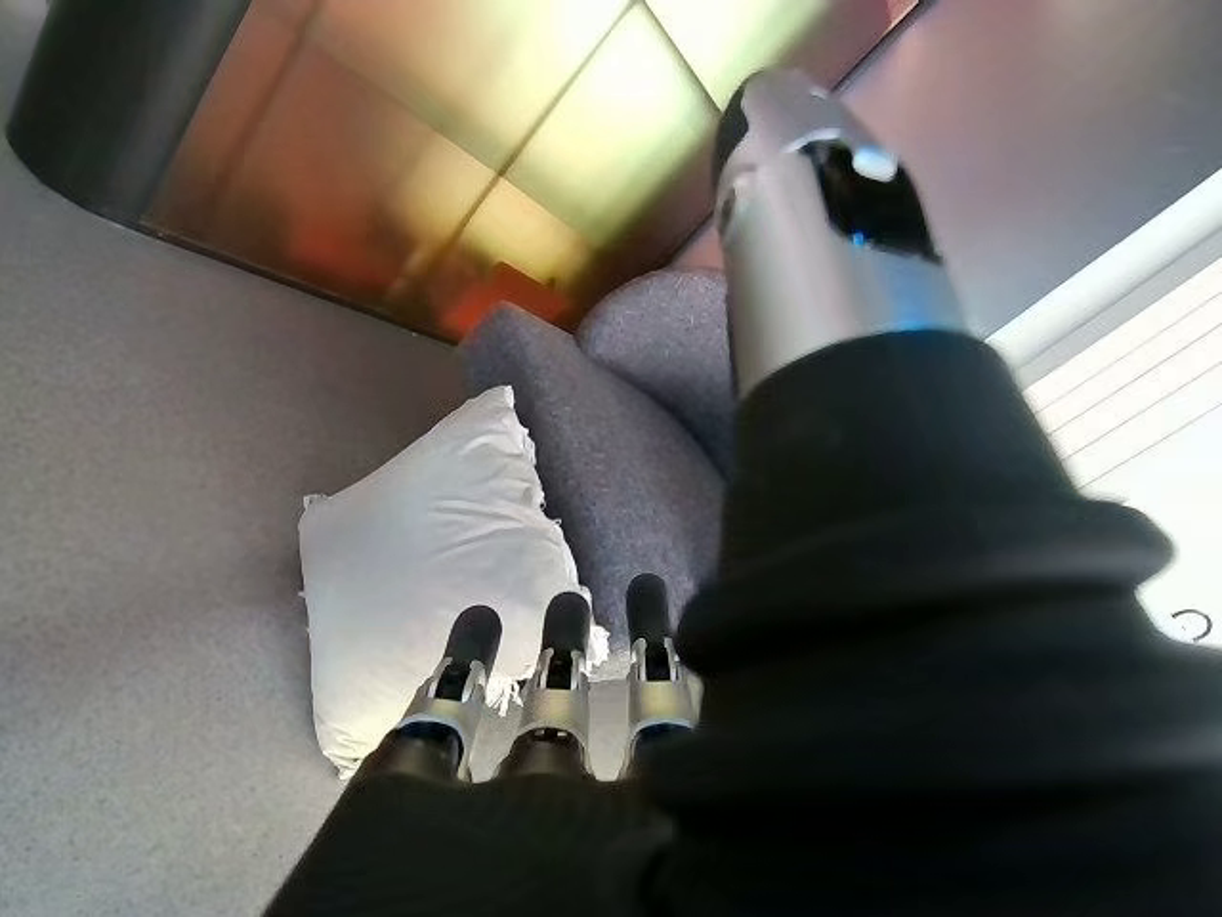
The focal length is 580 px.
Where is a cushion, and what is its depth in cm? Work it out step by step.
Location: (432, 575)
Opposite edges: (309, 627), (560, 526)
Apparent size = √((560 − 309)² + (627 − 526)²) = 271 px
True size ≈ 32.7 cm
Depth = focal length × true size / apparent size = 580 × 32.7 / 271 = 70.0 cm
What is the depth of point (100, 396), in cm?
74.3
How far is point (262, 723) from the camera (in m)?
0.655
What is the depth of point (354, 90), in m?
0.969
